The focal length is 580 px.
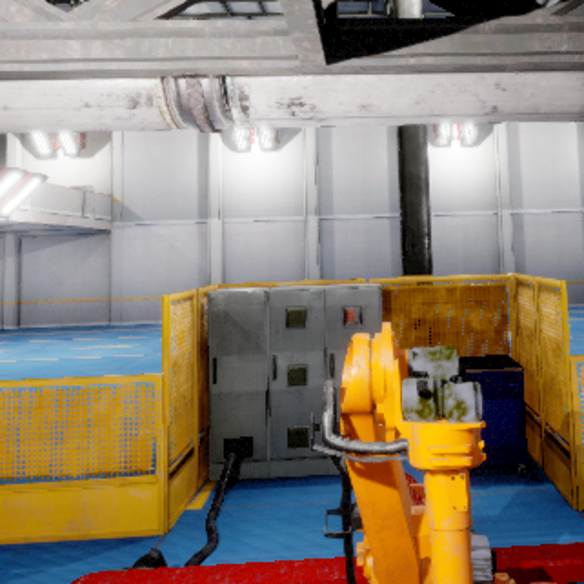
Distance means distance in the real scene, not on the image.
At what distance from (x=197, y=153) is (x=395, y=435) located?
23.4 meters

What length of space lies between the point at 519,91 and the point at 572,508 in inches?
193

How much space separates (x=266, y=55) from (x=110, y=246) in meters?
23.9

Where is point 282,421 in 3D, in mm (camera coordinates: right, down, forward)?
(-44, 1473, 7331)

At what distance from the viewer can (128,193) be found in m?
24.9

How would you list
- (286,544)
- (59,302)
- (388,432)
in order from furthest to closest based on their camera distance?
(59,302) > (286,544) > (388,432)

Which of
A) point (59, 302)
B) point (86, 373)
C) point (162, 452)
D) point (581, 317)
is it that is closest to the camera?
point (162, 452)

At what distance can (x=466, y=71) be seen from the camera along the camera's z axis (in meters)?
2.36

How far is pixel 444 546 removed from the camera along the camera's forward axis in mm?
2058

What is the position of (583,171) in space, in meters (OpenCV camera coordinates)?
(12.24, -5.00, 22.40)

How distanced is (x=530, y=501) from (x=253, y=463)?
3.18 m

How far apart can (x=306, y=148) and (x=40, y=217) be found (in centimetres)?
976

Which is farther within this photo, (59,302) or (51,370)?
(59,302)

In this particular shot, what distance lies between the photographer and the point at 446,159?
75.8 feet

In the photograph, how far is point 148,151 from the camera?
2470 centimetres

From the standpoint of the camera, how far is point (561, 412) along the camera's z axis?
601cm

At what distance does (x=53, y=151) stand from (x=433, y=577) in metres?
25.8

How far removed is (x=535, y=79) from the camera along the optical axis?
233 cm

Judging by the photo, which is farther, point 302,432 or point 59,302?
point 59,302

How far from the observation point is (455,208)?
914 inches

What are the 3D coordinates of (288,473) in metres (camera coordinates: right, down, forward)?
(0.03, 2.08, 7.39)

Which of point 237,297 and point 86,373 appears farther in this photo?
point 86,373

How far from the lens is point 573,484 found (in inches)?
227
